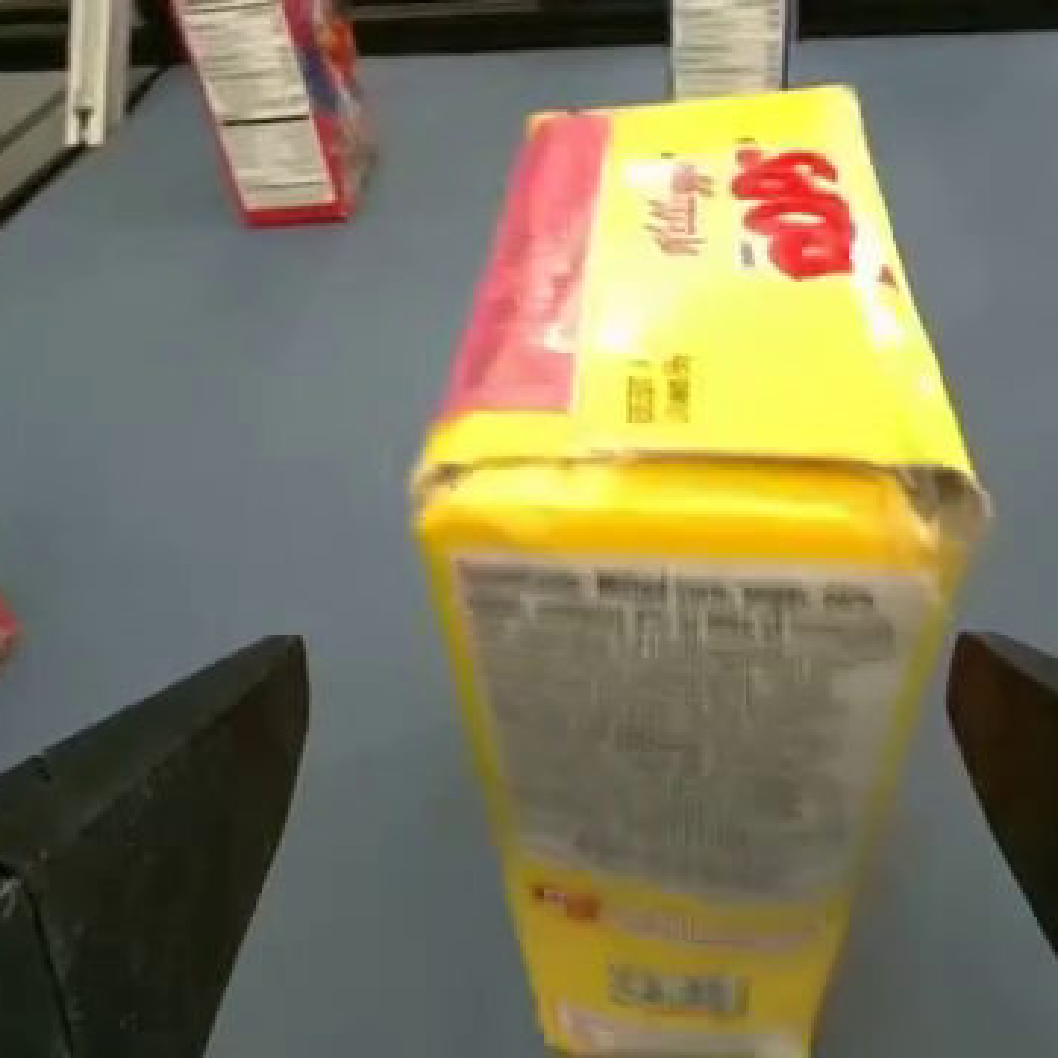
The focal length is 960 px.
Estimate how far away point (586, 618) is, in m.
0.078
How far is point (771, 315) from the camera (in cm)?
8.3
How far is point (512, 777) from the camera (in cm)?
9.6
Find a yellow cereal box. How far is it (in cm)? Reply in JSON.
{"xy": [692, 559], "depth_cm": 7.2}
